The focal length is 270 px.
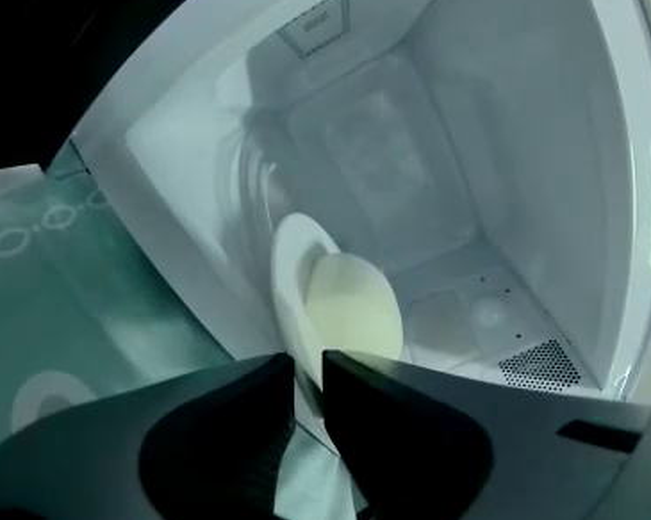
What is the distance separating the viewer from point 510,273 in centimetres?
27.7

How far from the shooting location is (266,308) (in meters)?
0.130

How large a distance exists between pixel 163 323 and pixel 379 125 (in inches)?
11.47

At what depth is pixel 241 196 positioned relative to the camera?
14.4 cm

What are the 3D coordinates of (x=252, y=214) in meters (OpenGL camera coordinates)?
(-0.042, 0.026, -0.148)

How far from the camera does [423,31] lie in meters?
0.176

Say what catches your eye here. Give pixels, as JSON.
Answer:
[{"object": "white plate", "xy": [304, 278]}]

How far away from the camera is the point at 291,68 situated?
214mm

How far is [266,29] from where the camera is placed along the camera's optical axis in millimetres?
66

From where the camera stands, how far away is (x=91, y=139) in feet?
0.253

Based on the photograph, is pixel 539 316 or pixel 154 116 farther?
pixel 539 316

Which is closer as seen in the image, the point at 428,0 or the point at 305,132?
the point at 428,0

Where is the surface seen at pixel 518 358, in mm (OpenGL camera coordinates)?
(167, -89, -207)

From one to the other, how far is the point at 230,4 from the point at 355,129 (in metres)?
0.259

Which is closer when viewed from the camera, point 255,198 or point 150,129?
point 150,129

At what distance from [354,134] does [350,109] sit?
29 millimetres

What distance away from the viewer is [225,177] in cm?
13.7

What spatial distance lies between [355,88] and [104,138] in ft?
0.884
